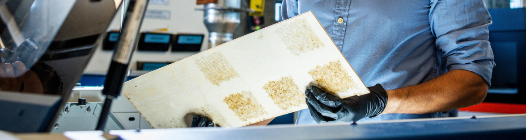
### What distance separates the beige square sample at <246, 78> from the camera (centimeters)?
90.2 cm

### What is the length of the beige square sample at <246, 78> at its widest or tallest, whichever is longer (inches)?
19.0 in

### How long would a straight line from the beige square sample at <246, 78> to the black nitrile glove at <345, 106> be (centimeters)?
22.3 cm

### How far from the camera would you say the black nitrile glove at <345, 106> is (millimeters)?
861 mm

